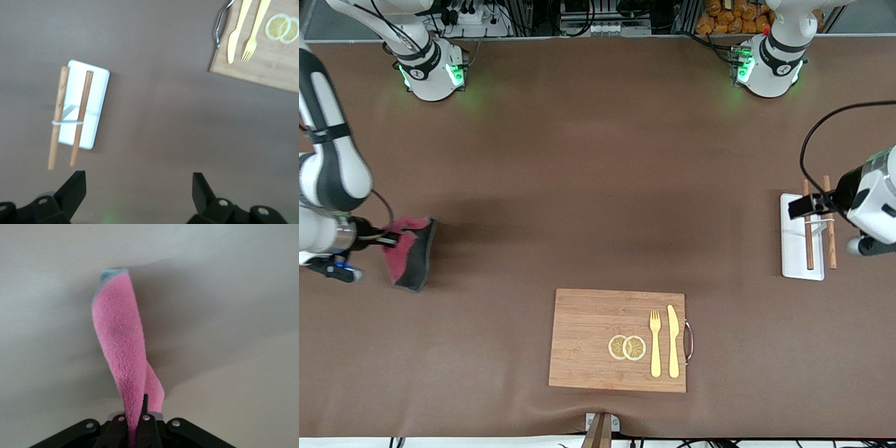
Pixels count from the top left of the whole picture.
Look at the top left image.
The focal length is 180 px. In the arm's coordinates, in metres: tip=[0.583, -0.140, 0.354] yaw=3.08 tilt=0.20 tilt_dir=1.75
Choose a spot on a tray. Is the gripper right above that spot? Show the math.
Tray: pixel (95, 93)
Where the gripper would land: (140, 100)
Error right in the picture ≈ -0.121 m
Error up in the picture ≈ 0.025 m
Picture right, in the arm's axes = (cos(yaw), sin(yaw)) = (cos(3.08), sin(3.08)) = (-0.998, 0.062)
Picture up, in the arm's axes = (-sin(yaw), cos(yaw)) = (-0.062, -0.998)
Move = error right × picture right + error up × picture up = -0.121 × (-0.998, 0.062) + 0.025 × (-0.062, -0.998) = (0.119, -0.032) m
New position = tip + move = (0.583, -0.140) + (0.119, -0.032) = (0.702, -0.172) m
Length of the move = √(0.119² + (-0.032)²) = 0.123 m
Lined up (within 0.02 m)? 0.123 ≥ 0.02, so no
